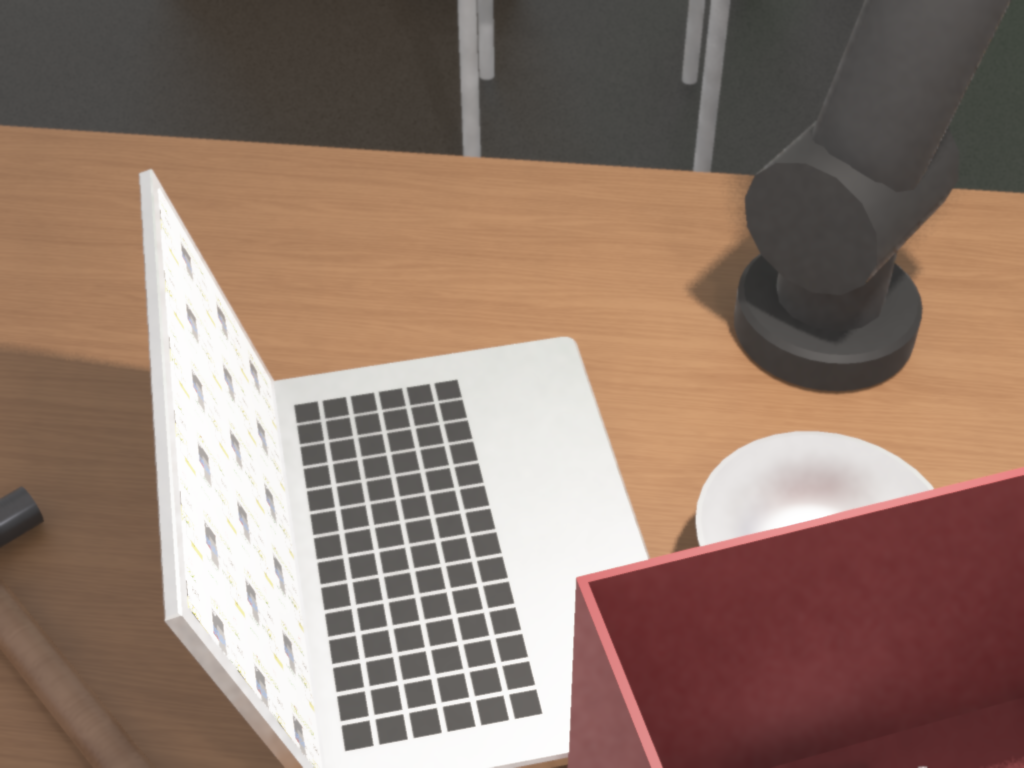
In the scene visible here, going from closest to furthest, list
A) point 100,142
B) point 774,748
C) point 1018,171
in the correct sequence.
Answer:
point 774,748 → point 100,142 → point 1018,171

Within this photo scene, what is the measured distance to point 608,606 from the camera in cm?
64.4

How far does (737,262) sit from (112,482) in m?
0.476

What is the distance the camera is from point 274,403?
97.7cm

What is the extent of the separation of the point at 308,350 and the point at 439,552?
21.1 cm

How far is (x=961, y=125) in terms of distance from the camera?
2.647 m

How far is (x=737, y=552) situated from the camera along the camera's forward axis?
0.642 metres

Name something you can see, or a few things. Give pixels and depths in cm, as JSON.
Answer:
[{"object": "laptop", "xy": [376, 532], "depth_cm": 90.6}]

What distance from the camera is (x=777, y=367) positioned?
1.002 meters

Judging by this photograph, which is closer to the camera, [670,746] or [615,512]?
[670,746]

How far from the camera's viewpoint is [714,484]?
886 millimetres

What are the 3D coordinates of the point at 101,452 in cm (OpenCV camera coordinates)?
(-27.1, 4.5, 97.0)

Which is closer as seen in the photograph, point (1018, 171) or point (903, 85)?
point (903, 85)

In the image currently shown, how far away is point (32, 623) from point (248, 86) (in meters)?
2.027

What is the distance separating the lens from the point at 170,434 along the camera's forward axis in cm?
71.5

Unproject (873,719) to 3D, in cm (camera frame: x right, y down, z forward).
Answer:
(19.7, 18.2, 79.8)

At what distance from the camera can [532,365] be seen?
100.6cm

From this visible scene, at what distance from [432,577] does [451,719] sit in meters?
0.098
